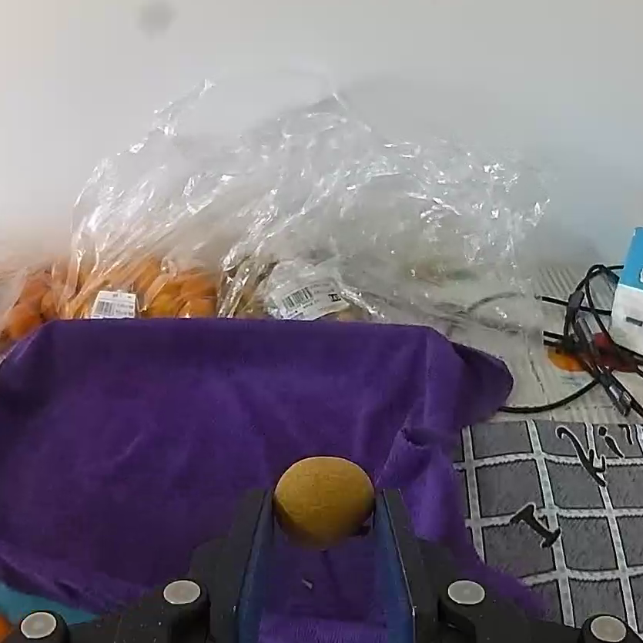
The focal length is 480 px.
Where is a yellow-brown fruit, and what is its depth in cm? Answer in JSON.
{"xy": [324, 501], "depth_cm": 11.7}
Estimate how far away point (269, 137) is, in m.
0.36
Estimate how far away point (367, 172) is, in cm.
33.7
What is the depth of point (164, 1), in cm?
29.8
